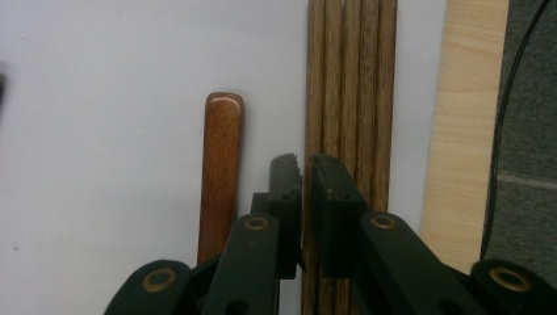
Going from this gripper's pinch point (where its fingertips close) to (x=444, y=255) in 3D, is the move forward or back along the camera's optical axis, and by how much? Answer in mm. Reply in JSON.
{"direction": "forward", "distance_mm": 22}

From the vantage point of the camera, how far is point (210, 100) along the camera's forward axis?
0.379 ft

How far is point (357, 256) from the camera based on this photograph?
0.240ft

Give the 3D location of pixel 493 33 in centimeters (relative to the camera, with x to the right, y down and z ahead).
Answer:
(10.7, -6.2, 14.2)

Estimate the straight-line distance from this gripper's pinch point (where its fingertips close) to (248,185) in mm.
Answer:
23

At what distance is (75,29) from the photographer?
127 mm

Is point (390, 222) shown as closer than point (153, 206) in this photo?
Yes

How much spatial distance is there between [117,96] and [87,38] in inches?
1.20

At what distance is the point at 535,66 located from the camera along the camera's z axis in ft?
2.486

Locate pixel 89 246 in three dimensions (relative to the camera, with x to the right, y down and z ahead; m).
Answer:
(-0.080, 0.038, 0.121)

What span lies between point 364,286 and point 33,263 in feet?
0.446

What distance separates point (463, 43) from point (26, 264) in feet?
0.737

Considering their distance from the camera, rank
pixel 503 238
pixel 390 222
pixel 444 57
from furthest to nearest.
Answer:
pixel 503 238, pixel 444 57, pixel 390 222

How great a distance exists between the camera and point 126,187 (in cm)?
12.2

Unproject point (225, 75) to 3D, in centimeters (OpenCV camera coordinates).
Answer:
(-2.3, -3.6, 12.4)

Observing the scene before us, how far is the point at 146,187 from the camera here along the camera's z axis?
0.121 metres

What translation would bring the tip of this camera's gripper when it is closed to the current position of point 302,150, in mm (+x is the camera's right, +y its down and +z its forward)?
(1, -10, 9)

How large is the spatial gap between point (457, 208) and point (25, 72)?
0.207 meters

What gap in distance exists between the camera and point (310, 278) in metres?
0.116

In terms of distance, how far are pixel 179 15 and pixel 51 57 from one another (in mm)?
59

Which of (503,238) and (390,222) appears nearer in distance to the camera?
(390,222)

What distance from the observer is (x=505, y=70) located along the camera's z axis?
771mm

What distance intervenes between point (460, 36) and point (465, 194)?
0.079 metres

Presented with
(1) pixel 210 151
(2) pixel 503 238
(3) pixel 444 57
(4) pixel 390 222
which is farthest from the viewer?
(2) pixel 503 238

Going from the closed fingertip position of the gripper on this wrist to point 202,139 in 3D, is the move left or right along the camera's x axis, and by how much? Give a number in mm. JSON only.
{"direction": "left", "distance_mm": 41}

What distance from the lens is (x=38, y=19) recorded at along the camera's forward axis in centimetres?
12.7

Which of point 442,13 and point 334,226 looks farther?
point 442,13
